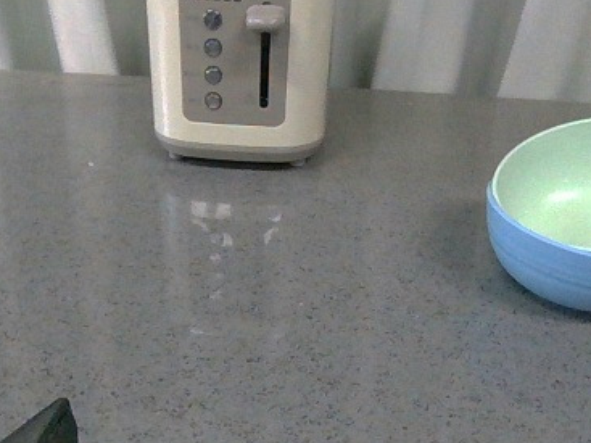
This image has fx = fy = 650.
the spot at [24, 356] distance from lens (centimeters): 33.3
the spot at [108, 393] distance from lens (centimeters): 31.1
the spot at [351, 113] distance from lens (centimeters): 73.9
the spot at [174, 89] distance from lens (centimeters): 53.6
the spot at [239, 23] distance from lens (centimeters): 50.6
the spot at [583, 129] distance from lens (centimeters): 44.2
